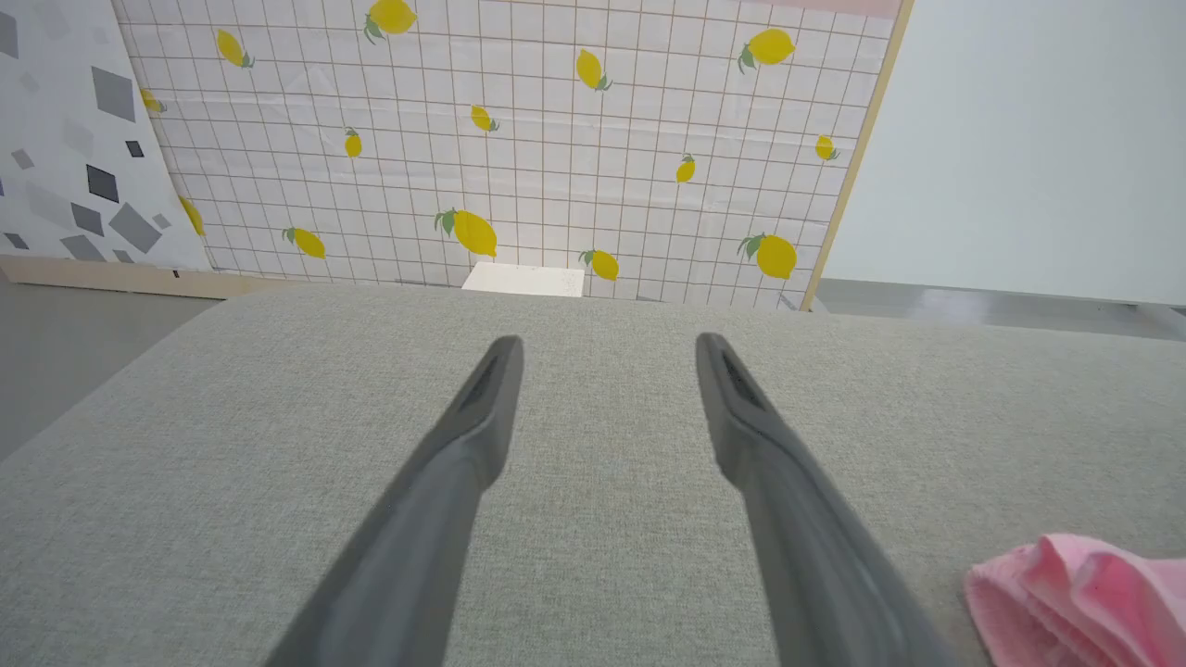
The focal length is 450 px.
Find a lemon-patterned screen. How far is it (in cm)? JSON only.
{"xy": [556, 139], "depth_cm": 77.1}
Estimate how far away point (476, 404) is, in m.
0.086
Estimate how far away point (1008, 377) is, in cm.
32.2
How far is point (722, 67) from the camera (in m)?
0.706
